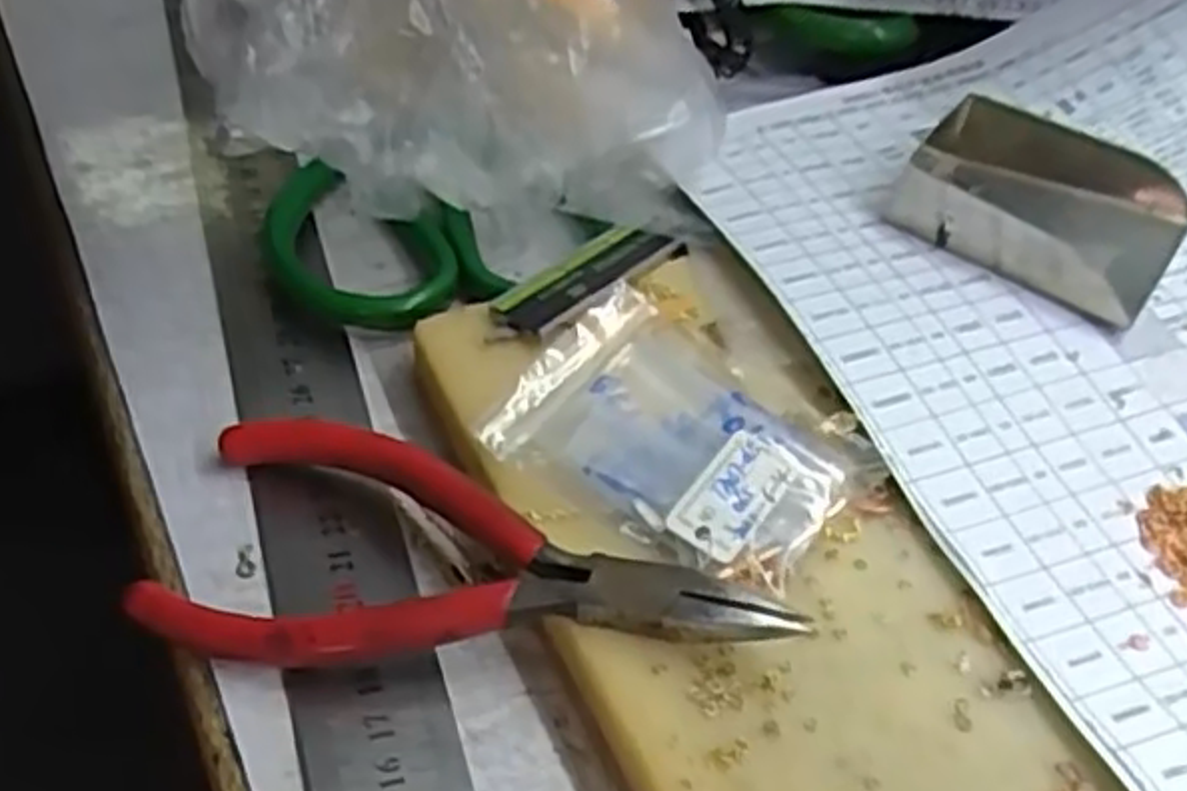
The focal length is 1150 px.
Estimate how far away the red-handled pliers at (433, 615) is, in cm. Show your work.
Edges: (127, 615), (803, 615)
True span parallel to the image plane ≈ 13.3 cm
Span in the image = 803 − 127 = 676 px
Depth = focal length × true span ÷ span in the image = 1150 × 13.3 ÷ 676 = 22.6 cm
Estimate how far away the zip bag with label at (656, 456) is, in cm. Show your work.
Edges: (539, 351), (810, 544)
True span parallel to the image plane ≈ 6.8 cm
Span in the image = √((810 − 539)² + (544 − 351)²) = 333 px
Depth = focal length × true span ÷ span in the image = 1150 × 6.8 ÷ 333 = 23.5 cm
